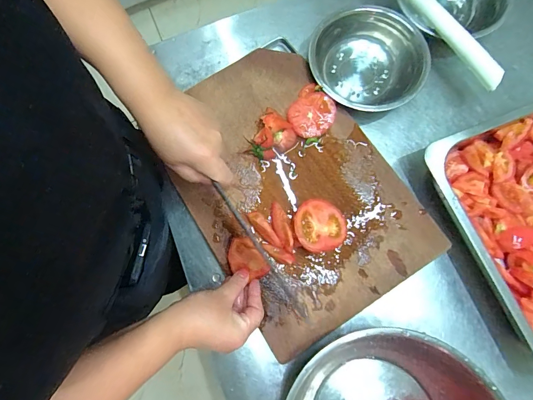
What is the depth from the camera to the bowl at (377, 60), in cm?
53.8
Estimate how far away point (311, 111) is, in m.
0.50
